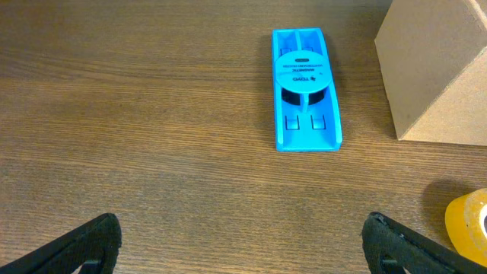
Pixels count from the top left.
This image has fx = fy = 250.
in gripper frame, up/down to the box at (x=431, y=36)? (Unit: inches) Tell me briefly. 2.4 inches up in the wrist view.
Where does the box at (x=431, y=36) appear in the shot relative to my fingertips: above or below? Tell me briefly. In the shot, the box at (x=431, y=36) is above the fingertips.
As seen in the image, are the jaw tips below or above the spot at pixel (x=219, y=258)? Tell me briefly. In the image, the jaw tips are above the spot at pixel (x=219, y=258).
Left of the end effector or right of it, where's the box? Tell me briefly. Right!
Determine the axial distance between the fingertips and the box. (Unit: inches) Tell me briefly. Close to 4.5 inches.
